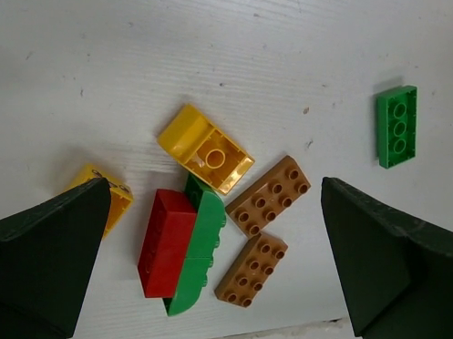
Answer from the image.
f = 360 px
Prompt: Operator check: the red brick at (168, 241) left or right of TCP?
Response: Left.

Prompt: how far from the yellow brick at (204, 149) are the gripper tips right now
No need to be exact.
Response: 7 centimetres.

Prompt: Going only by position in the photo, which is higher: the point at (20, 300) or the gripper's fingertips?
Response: In the photo, the gripper's fingertips appear higher than the point at (20, 300).

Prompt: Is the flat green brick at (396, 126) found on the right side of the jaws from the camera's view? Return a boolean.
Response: True

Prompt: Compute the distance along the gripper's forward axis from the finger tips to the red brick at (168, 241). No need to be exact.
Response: 1 centimetre.

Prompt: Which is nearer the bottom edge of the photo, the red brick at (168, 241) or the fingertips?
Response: The red brick at (168, 241) is nearer the bottom of the photo than the fingertips.

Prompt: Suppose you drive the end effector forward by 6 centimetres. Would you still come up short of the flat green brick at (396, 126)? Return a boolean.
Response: True

